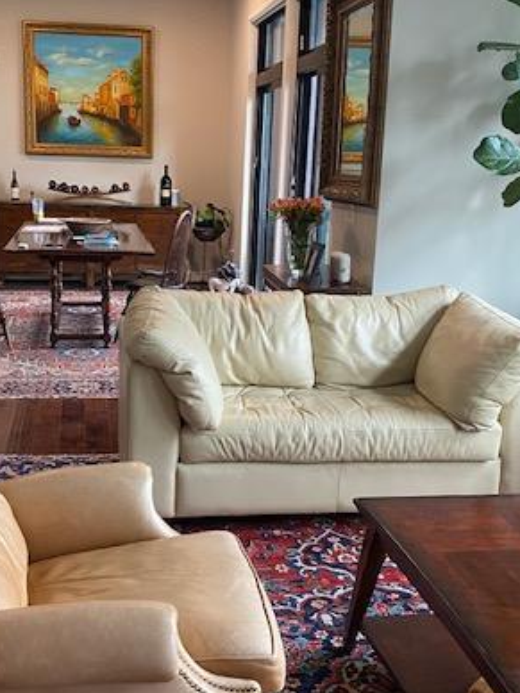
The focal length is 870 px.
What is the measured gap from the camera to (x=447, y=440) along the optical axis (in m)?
3.20

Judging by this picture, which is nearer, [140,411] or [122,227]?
[140,411]

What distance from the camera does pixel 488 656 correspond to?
1.65 meters

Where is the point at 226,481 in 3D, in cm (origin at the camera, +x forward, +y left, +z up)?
(310, 12, -48)

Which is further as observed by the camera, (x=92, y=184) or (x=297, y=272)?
(x=92, y=184)

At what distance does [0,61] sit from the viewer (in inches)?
321

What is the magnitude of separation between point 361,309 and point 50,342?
2.90m

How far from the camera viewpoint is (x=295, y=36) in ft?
20.2

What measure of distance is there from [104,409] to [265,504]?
1654 millimetres

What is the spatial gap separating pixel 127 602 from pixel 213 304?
213 cm

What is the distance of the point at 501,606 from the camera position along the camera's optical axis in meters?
1.83

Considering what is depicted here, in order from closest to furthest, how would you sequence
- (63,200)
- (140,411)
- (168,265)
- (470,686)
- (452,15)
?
(470,686), (140,411), (452,15), (168,265), (63,200)

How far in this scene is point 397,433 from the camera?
3162mm

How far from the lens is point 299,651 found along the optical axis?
2.43 meters

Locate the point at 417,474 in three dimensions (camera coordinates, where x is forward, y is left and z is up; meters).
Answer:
(3.24, -0.58, -0.47)

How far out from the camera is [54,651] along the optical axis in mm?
1382

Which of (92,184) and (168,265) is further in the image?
(92,184)

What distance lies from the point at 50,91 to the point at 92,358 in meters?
3.84

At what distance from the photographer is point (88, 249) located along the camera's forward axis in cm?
554

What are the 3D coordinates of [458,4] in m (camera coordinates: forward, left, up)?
(4.17, -0.94, 1.64)

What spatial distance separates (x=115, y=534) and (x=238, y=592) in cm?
42

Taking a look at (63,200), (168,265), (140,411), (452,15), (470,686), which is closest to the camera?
(470,686)

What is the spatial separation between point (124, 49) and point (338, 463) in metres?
6.36
